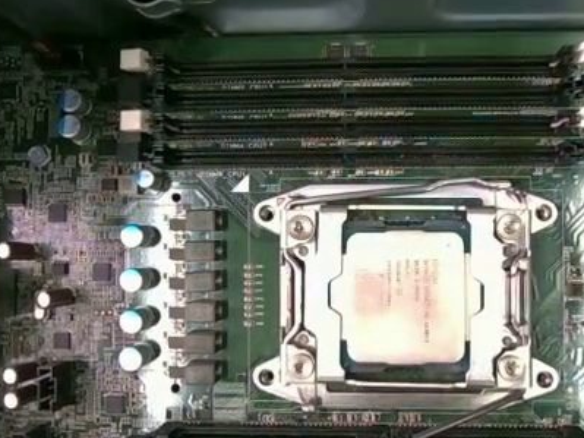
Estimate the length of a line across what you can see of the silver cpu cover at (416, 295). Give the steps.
True span ≈ 8.3 cm
Edges: (280, 295), (530, 295)
Span in pixels = 530 - 280 = 250 px
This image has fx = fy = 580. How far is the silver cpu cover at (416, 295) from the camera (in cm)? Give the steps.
Distance from the camera = focal length × true span / span in pixels = 580 × 8.3 / 250 = 19.3 cm
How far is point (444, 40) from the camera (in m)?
0.198
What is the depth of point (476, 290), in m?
0.191
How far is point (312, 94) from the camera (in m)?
0.198
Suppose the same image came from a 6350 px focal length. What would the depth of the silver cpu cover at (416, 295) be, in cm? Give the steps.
Distance from the camera = focal length × true span / span in pixels = 6350 × 8.3 / 250 = 210.8 cm
